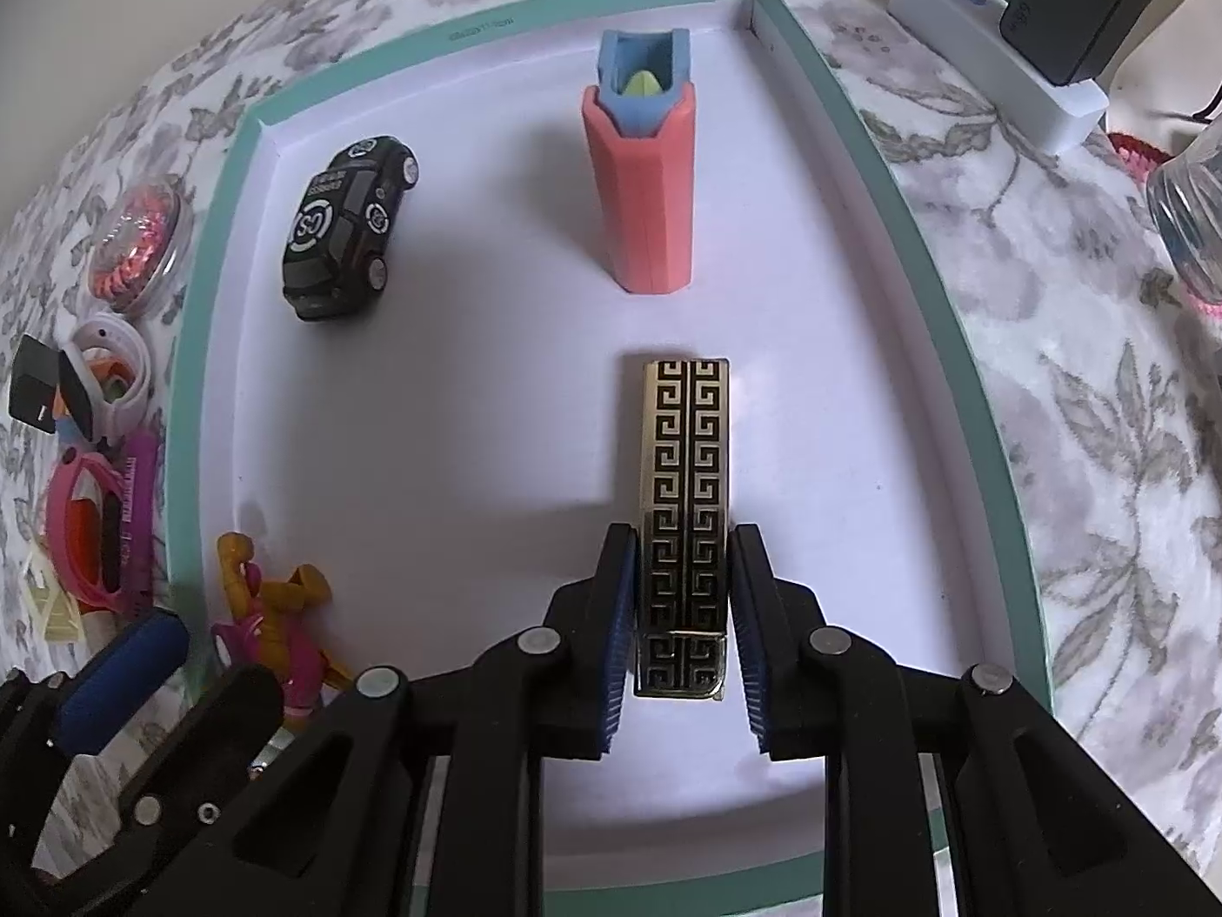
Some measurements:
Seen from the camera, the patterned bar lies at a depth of 0.122 metres.
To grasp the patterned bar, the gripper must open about 0.020 metres.
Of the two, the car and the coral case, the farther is the car.
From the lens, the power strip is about 0.167 metres away.
